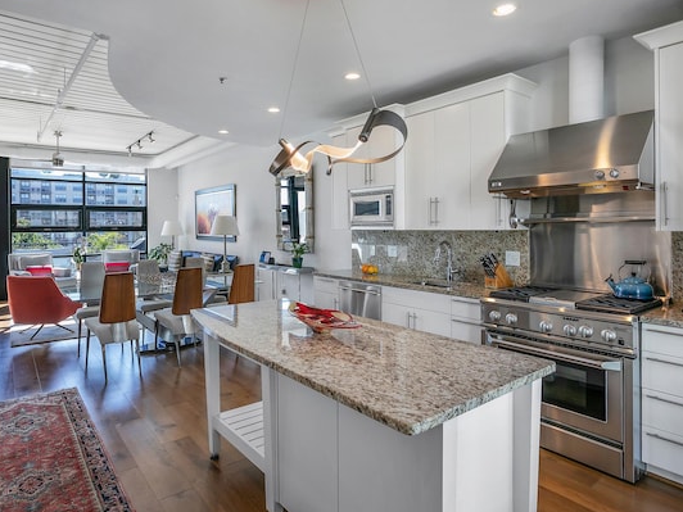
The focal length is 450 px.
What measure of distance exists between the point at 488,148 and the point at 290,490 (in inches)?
108

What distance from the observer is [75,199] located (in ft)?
30.9

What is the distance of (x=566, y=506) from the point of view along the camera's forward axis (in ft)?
7.66

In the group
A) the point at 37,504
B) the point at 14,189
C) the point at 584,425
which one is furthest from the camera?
the point at 14,189

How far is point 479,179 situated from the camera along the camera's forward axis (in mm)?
3572

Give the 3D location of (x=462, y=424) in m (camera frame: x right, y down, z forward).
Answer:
(0.40, 0.55, 1.50)

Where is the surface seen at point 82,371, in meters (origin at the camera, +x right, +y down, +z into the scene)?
(-2.54, 1.14, 4.32)

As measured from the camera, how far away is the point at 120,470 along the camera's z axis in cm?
257

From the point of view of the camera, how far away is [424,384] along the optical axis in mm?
1507

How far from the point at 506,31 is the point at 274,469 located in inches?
114

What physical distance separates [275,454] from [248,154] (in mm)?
6066

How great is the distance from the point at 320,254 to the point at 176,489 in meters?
3.80

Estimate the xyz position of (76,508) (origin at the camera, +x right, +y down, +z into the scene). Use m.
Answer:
(-1.33, 1.27, 2.19)

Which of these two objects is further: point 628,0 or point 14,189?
point 14,189

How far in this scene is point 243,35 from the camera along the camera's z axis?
9.51ft

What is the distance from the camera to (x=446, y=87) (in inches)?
158

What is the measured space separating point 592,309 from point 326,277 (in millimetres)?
2605

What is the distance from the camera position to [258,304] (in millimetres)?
2968

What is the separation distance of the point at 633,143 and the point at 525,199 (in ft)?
2.82

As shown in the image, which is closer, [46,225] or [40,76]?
[40,76]

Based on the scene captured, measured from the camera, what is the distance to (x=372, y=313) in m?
4.16

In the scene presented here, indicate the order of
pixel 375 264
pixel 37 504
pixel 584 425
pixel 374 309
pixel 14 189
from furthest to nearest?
pixel 14 189 → pixel 375 264 → pixel 374 309 → pixel 584 425 → pixel 37 504
